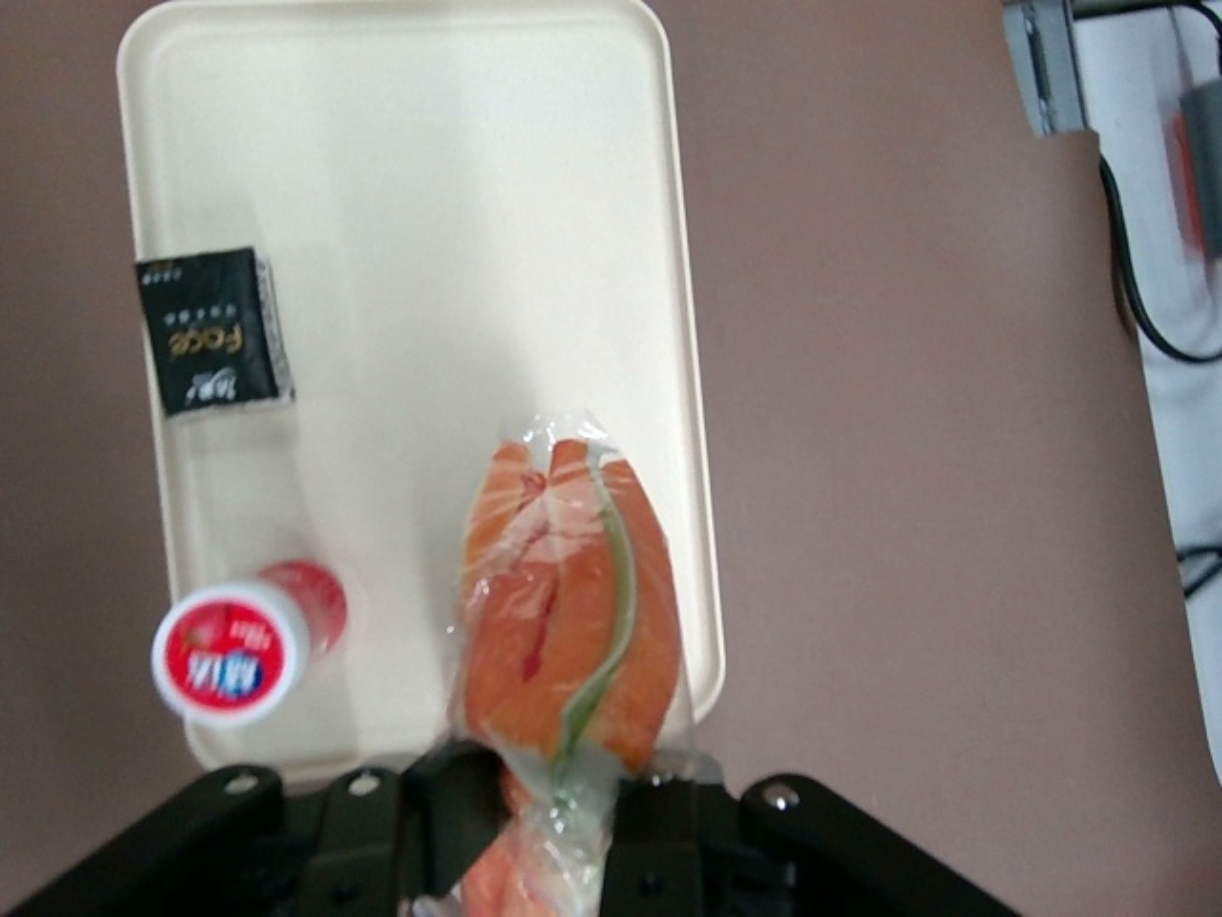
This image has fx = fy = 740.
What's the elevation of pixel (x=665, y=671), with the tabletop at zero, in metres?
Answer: 0.24
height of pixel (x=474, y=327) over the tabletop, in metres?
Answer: 0.00
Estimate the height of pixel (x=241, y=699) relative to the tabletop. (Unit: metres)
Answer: 0.08
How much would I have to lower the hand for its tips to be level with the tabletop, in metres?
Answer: 0.23
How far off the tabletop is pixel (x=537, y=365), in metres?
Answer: 0.00
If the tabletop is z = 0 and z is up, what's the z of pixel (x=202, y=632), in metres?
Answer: 0.08
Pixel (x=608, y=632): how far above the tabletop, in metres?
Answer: 0.24
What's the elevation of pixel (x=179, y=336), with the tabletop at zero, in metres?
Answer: 0.03
